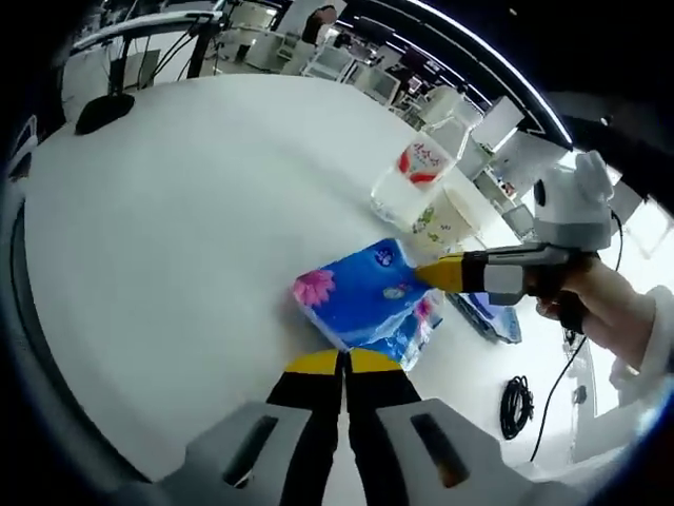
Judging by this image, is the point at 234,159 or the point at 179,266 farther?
the point at 234,159

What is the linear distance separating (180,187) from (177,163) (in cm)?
3.7

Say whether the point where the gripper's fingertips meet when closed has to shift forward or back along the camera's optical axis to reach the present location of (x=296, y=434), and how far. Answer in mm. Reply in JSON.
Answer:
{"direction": "back", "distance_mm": 80}

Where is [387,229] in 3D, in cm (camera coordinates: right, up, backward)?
(5.4, 2.7, -27.3)

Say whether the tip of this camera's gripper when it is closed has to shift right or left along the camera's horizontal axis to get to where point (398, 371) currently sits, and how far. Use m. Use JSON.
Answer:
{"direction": "right", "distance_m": 0.026}

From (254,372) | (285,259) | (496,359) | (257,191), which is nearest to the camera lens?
(254,372)

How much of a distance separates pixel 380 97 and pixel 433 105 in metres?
0.64

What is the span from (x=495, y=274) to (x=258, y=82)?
22.22 inches

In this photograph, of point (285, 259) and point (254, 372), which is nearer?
point (254, 372)

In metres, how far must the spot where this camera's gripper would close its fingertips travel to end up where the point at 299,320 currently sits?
0.04

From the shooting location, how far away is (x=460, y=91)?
6.009ft

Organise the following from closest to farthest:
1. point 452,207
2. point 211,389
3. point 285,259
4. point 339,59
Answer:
point 211,389
point 285,259
point 452,207
point 339,59

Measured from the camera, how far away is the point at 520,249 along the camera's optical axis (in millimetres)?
146

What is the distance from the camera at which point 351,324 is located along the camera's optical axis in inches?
5.64

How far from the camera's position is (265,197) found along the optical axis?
0.656 feet

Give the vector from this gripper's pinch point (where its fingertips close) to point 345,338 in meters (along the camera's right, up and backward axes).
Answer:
(0.004, -0.005, -0.008)

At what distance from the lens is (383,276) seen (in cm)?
18.4

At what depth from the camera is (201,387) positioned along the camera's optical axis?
0.302ft

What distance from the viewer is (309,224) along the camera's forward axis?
0.686ft

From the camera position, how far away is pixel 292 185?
0.23 metres

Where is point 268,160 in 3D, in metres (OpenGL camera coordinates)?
(-0.088, 0.104, -0.233)

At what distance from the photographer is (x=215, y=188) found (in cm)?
17.4

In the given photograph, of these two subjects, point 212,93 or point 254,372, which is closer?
point 254,372

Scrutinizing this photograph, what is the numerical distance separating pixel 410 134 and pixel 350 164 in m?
0.58

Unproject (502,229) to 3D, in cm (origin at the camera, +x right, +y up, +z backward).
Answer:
(65.9, 8.9, -75.0)

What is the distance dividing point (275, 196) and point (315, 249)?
0.07 metres

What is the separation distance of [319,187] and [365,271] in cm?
12.4
